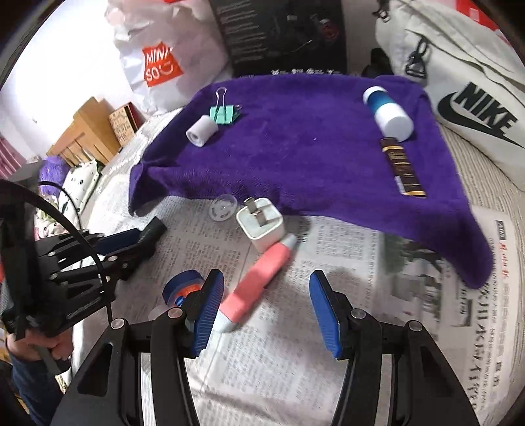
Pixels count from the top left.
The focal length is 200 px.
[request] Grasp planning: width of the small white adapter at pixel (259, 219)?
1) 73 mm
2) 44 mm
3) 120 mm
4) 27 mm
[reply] 4
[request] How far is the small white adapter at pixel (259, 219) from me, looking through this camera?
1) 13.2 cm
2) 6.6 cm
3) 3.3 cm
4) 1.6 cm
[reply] 1
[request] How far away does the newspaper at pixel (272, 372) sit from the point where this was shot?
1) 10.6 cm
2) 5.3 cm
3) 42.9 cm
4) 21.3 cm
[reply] 1
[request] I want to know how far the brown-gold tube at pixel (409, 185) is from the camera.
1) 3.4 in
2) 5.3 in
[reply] 2
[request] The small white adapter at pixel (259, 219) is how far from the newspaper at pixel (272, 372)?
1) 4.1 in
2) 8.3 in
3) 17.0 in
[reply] 1
